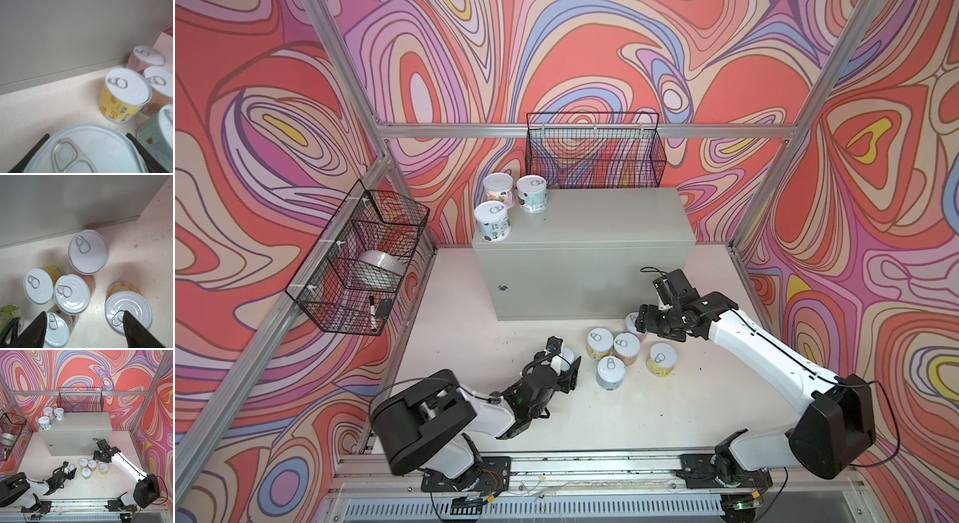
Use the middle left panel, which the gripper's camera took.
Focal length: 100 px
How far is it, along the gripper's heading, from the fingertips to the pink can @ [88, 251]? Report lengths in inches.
3.9 inches
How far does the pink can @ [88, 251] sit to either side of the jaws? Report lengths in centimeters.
Right 1.1 centimeters
